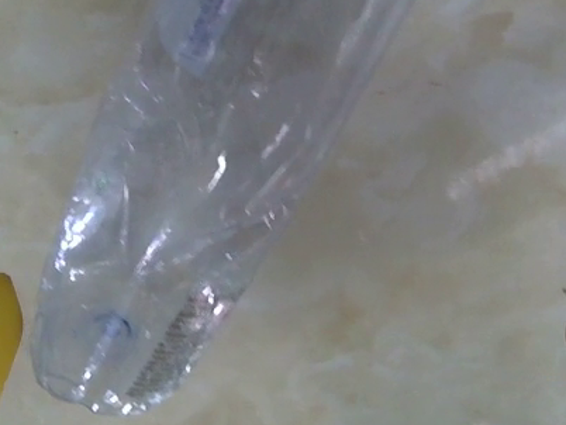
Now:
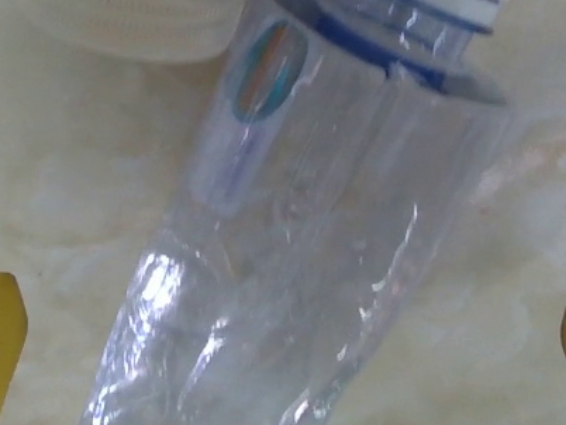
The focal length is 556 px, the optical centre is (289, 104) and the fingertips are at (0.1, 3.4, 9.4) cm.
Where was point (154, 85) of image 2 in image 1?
out of view
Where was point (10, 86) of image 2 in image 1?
out of view
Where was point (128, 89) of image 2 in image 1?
out of view
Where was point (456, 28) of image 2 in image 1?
out of view
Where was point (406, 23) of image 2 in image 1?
out of view
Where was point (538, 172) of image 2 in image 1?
[487, 42]
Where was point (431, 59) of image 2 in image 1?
out of view
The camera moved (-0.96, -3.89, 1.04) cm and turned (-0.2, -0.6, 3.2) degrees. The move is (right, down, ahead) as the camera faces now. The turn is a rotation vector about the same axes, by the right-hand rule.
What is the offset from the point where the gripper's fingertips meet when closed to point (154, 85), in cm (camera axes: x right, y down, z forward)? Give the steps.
Same point in image 1: out of view, so can't triangulate
Estimated depth ≈ 14.4 cm
Right of the camera = (x - centre x) × depth / focal length = (154 - 289) × 14.4 / 556 = -3.5 cm
Down from the camera = (y - centre y) × depth / focal length = (85 - 104) × 14.4 / 556 = -0.5 cm
From the fingertips = (right, down, depth) - fingertips = (-3.5, -0.5, 14.4) - (0.1, 3.4, 9.4) = (-3.6, -3.9, 5.0) cm
Between the fingers? no
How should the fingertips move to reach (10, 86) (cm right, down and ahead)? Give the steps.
Same point in image 1: out of view, so can't triangulate
Estimated depth ≈ 14.6 cm
Right of the camera = (x - centre x) × depth / focal length = (10 - 289) × 14.6 / 556 = -7.3 cm
Down from the camera = (y - centre y) × depth / focal length = (86 - 104) × 14.6 / 556 = -0.5 cm
From the fingertips = (right, down, depth) - fingertips = (-7.3, -0.5, 14.6) - (0.1, 3.4, 9.4) = (-7.4, -3.9, 5.2) cm
Between the fingers? no
